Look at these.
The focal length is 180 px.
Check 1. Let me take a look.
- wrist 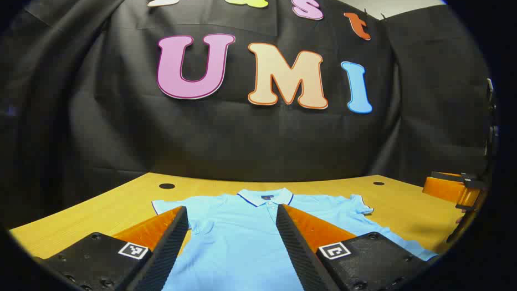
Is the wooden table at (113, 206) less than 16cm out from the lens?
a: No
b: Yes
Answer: a
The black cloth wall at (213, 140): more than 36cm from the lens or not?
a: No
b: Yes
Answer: b
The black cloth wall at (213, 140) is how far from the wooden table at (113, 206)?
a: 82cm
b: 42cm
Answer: b
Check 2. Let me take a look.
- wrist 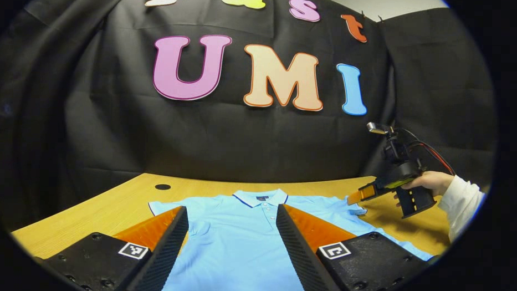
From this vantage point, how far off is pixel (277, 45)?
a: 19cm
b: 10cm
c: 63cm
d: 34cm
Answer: c
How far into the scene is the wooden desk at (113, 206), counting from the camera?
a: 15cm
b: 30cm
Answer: b
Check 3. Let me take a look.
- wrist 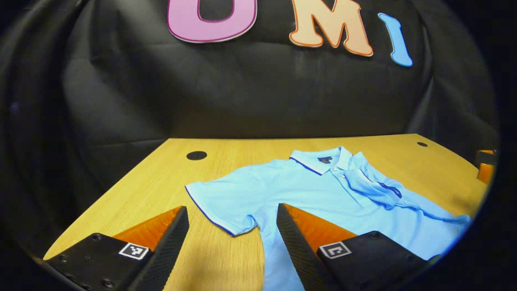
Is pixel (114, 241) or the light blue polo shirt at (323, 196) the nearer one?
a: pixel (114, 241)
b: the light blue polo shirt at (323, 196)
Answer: a
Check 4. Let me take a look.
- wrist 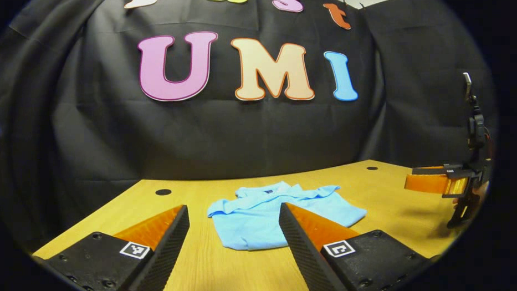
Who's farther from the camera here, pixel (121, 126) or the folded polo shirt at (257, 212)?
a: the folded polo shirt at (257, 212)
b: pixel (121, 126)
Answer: b
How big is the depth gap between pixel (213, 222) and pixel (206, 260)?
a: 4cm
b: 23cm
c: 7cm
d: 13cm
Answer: d
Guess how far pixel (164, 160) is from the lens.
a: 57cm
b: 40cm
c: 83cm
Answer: a
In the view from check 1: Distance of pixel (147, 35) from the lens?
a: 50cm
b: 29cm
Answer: a
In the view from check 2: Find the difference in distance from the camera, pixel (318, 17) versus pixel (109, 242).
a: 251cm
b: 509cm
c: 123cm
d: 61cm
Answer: d
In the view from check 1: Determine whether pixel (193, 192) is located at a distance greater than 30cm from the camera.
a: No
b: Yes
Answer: b
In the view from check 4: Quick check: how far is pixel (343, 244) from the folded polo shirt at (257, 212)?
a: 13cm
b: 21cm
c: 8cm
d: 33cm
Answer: d
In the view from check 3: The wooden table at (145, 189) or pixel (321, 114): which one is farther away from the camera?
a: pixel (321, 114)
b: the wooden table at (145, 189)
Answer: a
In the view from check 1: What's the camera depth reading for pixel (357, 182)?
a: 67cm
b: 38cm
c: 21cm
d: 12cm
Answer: a
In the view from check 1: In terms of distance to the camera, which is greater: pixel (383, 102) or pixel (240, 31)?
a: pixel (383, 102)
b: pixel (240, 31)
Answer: a
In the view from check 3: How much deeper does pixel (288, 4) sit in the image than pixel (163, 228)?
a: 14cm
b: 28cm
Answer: b
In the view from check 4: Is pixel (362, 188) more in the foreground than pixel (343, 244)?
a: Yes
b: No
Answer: b
